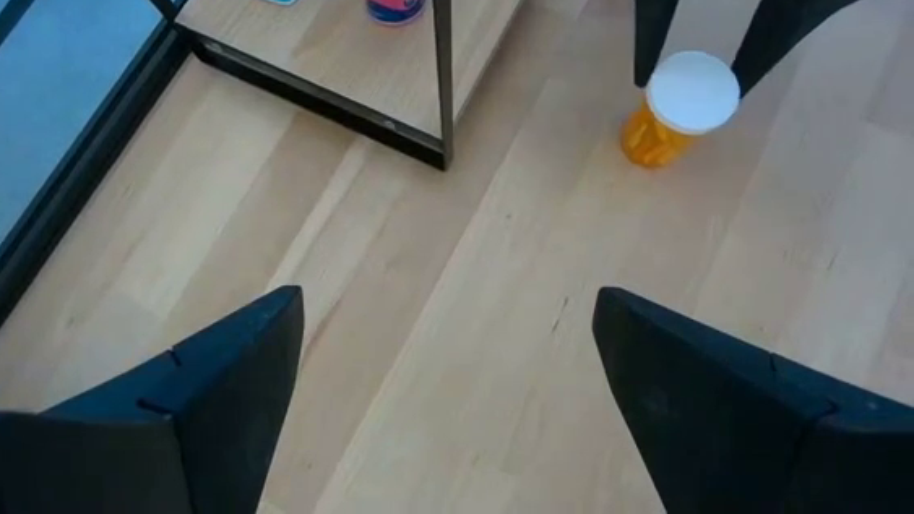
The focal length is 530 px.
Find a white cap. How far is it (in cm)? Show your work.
Position in the image: (692, 86)
Endpoints: (663, 62), (724, 123)
Apparent size = sqrt((724 - 663)**2 + (123 - 62)**2) = 86 px
Real size ~ 4.5 cm
Depth = focal length * real size / apparent size = 530 * 4.5 / 86 = 27.7 cm
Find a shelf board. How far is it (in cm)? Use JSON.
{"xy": [367, 59], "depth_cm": 32.0}
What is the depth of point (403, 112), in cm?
30.9
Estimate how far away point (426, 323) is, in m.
0.320
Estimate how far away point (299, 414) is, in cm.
31.3
